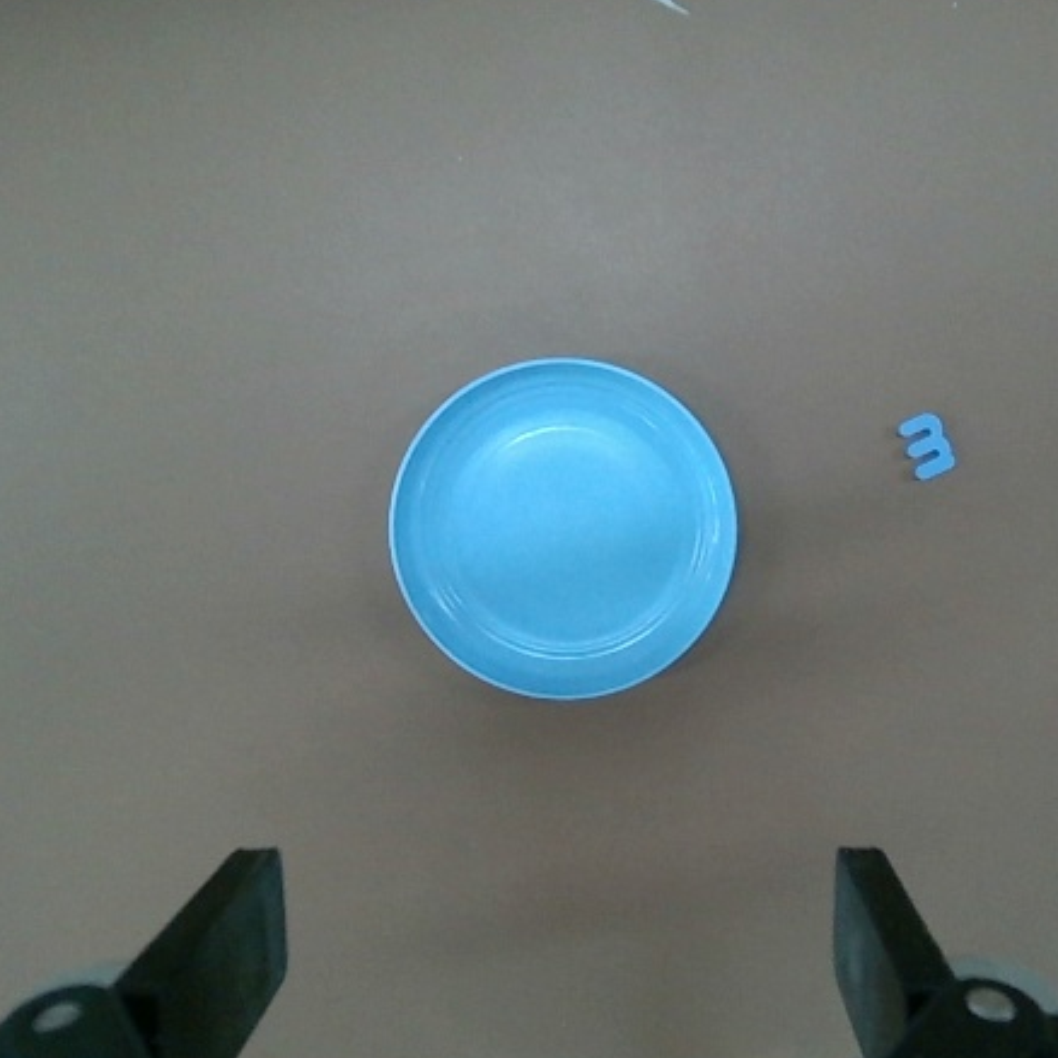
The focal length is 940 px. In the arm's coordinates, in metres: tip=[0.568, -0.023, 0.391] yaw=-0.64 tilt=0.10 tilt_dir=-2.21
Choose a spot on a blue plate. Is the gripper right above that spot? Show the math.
Blue plate: at (561, 518)
Spot straight below the gripper: (603, 498)
Offset right in the image ≈ -0.025 m
Offset up in the image ≈ -0.011 m
Image right, in the arm's axes = (cos(yaw), sin(yaw)) = (cos(-0.64), sin(-0.64)) = (0.802, -0.597)
Image up, in the arm's axes = (-sin(yaw), cos(yaw)) = (0.597, 0.802)
Move = offset right × image right + offset up × image up = -0.025 × (0.802, -0.597) + (-0.011) × (0.597, 0.802) = (-0.027, 0.006) m
Target = tip + move = (0.568, -0.023) + (-0.027, 0.006) = (0.541, -0.017) m
Length of the move = √((-0.027)² + 0.006²) = 0.028 m
Lined up (within 0.02 m)? 0.028 ≥ 0.02, so no
